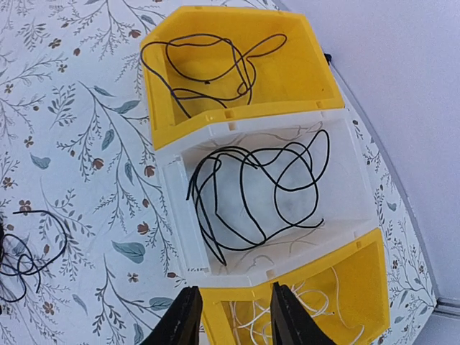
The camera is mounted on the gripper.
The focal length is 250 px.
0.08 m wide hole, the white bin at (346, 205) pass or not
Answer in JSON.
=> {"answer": false}
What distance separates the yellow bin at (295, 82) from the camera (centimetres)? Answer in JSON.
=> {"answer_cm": 26.7}
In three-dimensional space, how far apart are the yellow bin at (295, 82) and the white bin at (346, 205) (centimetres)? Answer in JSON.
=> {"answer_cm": 14.9}
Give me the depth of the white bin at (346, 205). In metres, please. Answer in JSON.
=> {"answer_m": 0.227}
